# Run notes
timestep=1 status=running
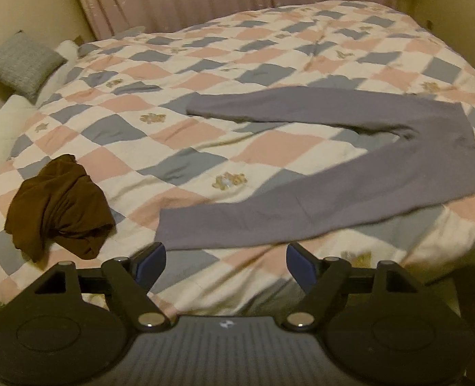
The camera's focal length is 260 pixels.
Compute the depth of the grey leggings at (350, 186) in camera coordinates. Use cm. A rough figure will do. about 49 centimeters
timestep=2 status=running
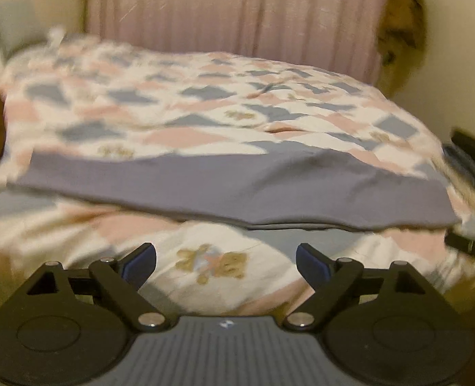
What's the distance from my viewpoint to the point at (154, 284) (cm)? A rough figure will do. about 27 centimeters
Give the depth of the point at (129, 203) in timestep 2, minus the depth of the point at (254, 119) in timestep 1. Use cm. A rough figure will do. -35 centimeters
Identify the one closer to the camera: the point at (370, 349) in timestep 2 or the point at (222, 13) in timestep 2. the point at (370, 349) in timestep 2
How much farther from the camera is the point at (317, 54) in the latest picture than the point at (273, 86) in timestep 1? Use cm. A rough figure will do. 113 centimeters
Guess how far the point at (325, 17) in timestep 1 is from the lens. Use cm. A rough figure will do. about 104 centimeters
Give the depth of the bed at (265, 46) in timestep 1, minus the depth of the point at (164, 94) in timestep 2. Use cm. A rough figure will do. 15 centimeters
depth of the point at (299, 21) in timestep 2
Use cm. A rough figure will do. about 170 centimeters
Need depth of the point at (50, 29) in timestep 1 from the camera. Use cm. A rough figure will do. about 111 centimeters
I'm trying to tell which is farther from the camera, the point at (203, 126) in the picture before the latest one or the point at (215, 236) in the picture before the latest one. the point at (203, 126) in the picture before the latest one
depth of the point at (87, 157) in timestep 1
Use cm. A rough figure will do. about 63 centimeters
